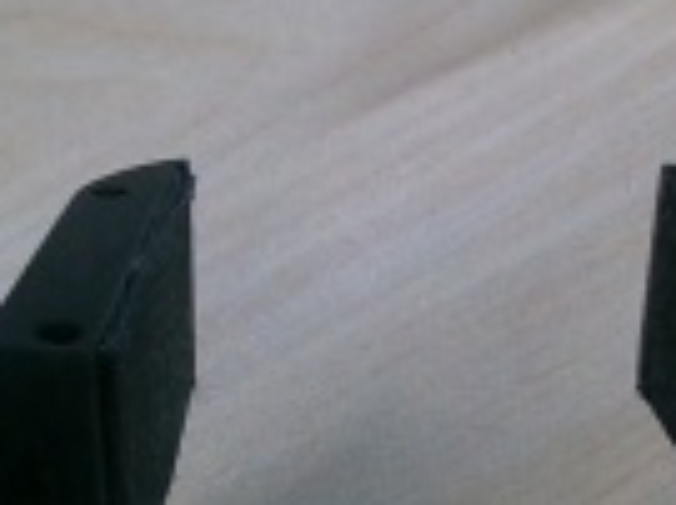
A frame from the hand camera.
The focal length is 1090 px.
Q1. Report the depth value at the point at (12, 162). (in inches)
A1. Approximately 6 in.

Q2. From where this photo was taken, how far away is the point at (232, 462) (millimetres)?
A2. The camera is 132 mm from the point at (232, 462).

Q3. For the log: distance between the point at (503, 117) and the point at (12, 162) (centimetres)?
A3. About 7 cm.

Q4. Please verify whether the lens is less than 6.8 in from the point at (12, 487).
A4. yes

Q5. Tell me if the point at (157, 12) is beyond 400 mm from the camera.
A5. no

